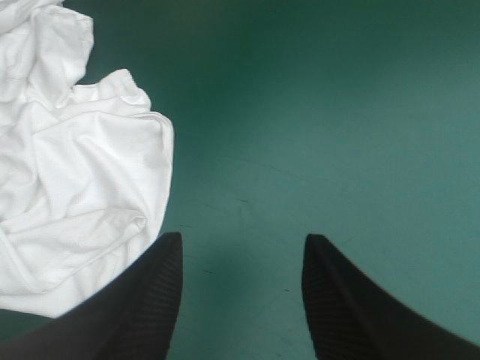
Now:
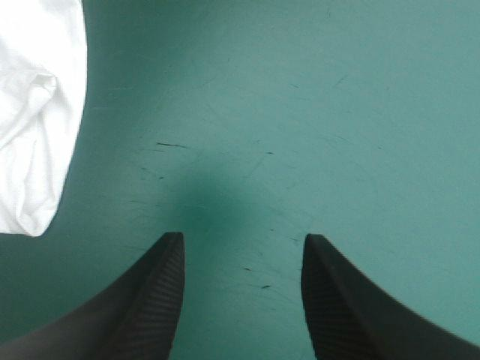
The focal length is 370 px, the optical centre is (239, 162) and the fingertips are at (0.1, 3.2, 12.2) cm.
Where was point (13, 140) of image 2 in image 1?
[104, 255]
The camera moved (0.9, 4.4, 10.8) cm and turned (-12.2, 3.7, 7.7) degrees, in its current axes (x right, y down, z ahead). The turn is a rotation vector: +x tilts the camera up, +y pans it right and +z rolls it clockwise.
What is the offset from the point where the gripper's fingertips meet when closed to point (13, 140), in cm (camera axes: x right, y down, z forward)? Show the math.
Same point in image 1: (104, 255)
Lens distortion: small
Without the rotation = (104, 255) rotated by (12.2, -3.7, -7.7) degrees = (90, 194)
Disparity in x = 90 - 13 = 77 px
Pixels from centre = 90 - 239 = -149 px
Depth = (focal length * move right - pixels from centre * move ahead) / disparity = (370 * 0.9 - (-149) * 10.8) / 77 = (333 - (-1609.2)) / 77 = 1942.2 / 77 = 25.2 cm
Right of the camera ≈ -15.2 cm
Down from the camera ≈ -1.5 cm
Offset = (right, down, depth) - fingertips = (-15.2, -1.5, 25.2) - (0.1, 3.2, 12.2) = (-15.3, -4.7, 13.0) cm
If I closed now, would that point be between the fingertips? no
